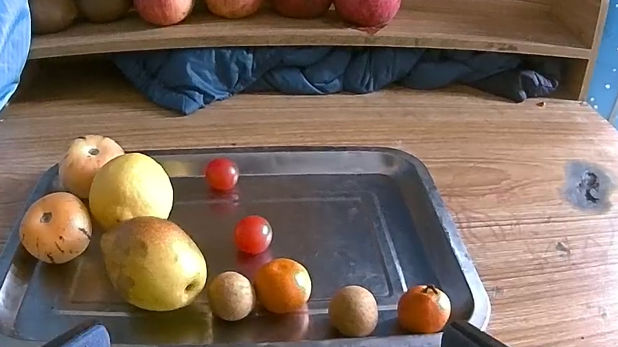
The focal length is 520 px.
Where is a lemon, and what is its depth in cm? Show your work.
Pixel: (130, 185)
Opposite edges: (89, 196), (170, 181)
Apparent size = sqrt((170 - 89)^2 + (196 - 181)^2) = 82 px
Actual size: about 5.8 cm
Distance from the camera = focal length * actual size / apparent size = 520 * 5.8 / 82 = 36.8 cm
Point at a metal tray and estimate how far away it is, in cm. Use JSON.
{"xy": [362, 216], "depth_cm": 38.6}
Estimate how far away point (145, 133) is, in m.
0.476
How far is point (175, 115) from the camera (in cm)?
50.0
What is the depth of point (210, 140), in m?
0.467
